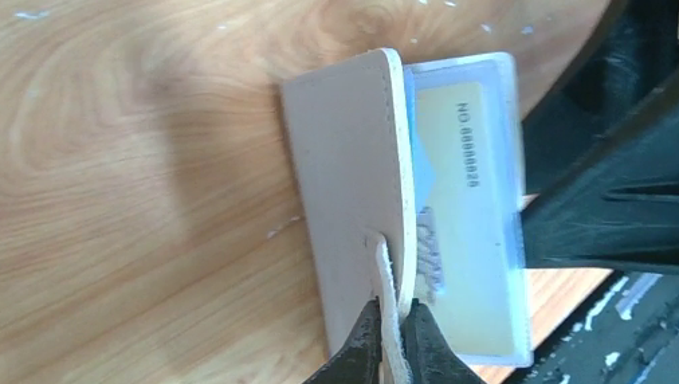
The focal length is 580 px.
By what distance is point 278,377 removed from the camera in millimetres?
194

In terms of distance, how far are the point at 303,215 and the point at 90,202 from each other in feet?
0.213

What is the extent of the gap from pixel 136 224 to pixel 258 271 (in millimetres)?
40

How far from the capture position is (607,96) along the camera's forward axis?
206mm

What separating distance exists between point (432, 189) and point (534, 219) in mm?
31

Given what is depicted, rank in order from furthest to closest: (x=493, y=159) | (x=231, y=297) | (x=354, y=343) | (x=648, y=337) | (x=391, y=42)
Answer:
1. (x=648, y=337)
2. (x=391, y=42)
3. (x=231, y=297)
4. (x=493, y=159)
5. (x=354, y=343)

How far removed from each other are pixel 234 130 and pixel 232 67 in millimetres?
19

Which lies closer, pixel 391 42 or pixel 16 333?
pixel 16 333

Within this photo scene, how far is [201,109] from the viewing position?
0.180m

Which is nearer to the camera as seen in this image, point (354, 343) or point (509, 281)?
point (354, 343)

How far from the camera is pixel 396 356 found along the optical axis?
0.334 feet

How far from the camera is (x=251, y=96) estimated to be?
188 mm

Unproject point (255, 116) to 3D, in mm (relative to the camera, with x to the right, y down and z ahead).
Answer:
(-26, -23, 189)

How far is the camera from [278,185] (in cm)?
19.4

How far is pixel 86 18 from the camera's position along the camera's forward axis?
163mm

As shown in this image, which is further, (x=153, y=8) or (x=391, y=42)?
(x=391, y=42)

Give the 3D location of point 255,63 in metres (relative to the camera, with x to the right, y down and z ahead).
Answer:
(-0.025, -0.039, 0.188)

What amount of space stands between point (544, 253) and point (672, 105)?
0.054 metres

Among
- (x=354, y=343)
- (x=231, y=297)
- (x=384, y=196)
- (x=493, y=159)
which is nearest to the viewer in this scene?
(x=354, y=343)

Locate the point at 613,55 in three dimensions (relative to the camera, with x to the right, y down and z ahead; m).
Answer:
(0.097, -0.048, 0.201)

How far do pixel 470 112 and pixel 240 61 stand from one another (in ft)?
0.237

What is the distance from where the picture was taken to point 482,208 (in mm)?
164

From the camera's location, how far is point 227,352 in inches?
7.27
